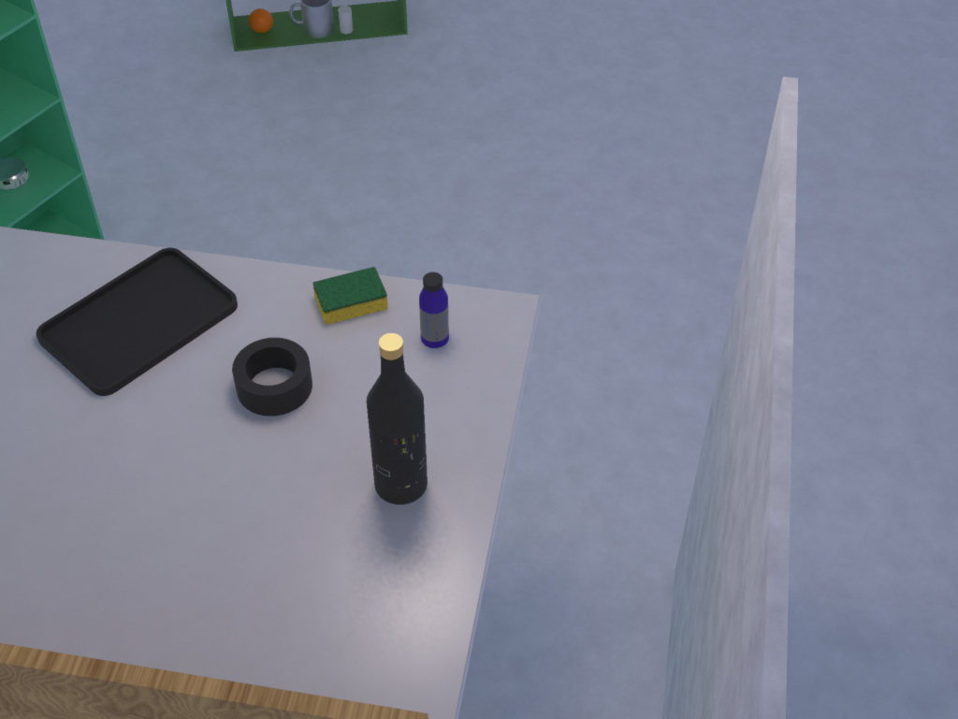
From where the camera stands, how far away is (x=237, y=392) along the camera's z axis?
1.938 m

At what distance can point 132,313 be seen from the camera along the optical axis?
206.2cm

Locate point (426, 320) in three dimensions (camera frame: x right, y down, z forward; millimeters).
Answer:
(-81, -59, 1975)

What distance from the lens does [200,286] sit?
6.897 ft

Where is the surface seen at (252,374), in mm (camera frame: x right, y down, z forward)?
(-346, 24, 1969)

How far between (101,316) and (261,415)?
33.9cm

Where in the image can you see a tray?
(136, 320)

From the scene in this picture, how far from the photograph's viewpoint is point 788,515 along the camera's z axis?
4.129 feet

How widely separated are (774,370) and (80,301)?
3.849 ft

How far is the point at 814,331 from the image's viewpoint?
10.084 ft

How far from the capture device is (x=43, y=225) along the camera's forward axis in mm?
3297

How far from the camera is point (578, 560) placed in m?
2.653

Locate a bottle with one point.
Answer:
(397, 428)

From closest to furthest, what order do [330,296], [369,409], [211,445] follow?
[369,409] < [211,445] < [330,296]

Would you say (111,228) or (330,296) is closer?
(330,296)

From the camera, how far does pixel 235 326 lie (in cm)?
204.8

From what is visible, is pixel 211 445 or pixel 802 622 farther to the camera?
pixel 802 622

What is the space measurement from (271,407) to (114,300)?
1.197 feet

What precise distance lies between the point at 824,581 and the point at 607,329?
2.619 feet
